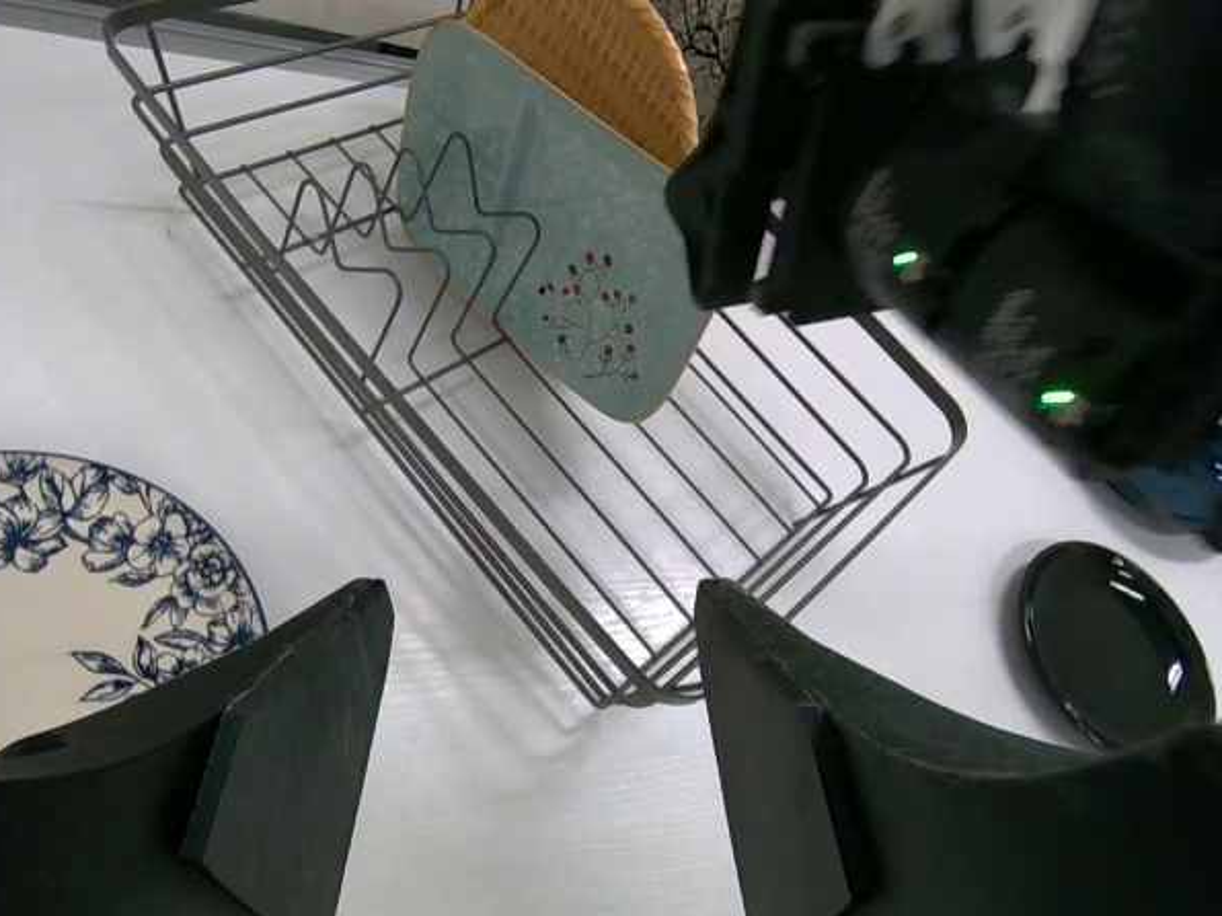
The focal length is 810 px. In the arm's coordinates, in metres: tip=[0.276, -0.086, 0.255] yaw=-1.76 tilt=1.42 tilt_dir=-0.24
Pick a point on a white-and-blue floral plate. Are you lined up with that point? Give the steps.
White-and-blue floral plate: at (52, 578)
Spot straight below the gripper: (394, 804)
Gap right in the image ≈ -0.156 m
Gap up in the image ≈ 0.083 m
Image right, in the arm's axes = (cos(yaw), sin(yaw)) = (cos(-1.76), sin(-1.76)) = (-0.188, -0.982)
Image up, in the arm's axes = (-sin(yaw), cos(yaw)) = (0.982, -0.188)
Move = gap right × image right + gap up × image up = -0.156 × (-0.188, -0.982) + 0.083 × (0.982, -0.188) = (0.111, 0.138) m
Target = tip + move = (0.276, -0.086) + (0.111, 0.138) = (0.387, 0.052) m
Distance to move = √(0.111² + 0.138²) = 0.177 m
Lined up (within 0.02 m)? 0.177 ≥ 0.02, so no
